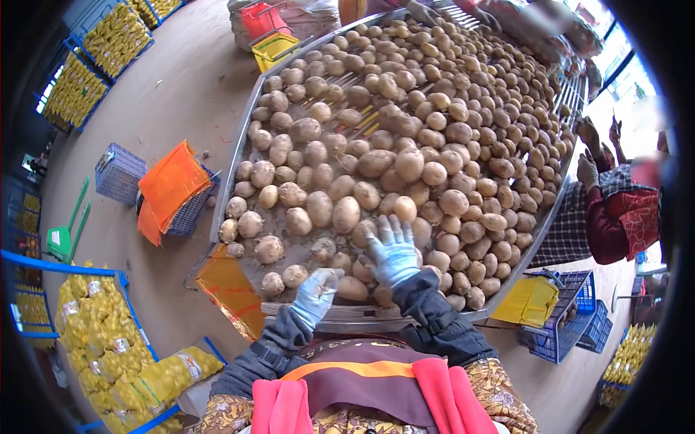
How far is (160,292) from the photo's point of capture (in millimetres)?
1344

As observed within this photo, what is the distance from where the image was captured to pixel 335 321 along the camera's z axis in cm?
46.1

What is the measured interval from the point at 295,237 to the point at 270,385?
0.410 metres

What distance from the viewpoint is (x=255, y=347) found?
1.060 ft

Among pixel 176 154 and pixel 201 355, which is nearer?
pixel 201 355

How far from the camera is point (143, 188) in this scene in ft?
3.543

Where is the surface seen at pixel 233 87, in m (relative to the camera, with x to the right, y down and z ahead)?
(-1.019, -1.243, 1.722)

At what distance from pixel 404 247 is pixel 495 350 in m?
0.275

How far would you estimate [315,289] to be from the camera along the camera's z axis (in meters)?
0.381

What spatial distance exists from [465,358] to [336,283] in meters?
0.269

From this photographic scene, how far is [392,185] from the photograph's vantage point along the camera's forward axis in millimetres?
520

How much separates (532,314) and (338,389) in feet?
2.833

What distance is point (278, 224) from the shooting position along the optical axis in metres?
0.575

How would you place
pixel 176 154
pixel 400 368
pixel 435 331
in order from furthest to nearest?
1. pixel 176 154
2. pixel 435 331
3. pixel 400 368

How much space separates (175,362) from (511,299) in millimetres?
1706

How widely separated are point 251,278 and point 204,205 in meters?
1.113

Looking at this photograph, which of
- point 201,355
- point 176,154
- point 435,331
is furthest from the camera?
point 176,154

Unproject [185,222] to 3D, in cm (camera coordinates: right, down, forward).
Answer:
(-102.9, 5.0, 123.8)

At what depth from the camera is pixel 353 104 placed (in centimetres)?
58.4

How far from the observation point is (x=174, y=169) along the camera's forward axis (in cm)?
109.4

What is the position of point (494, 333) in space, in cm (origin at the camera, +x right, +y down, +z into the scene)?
(117.6, 88.7, 117.1)
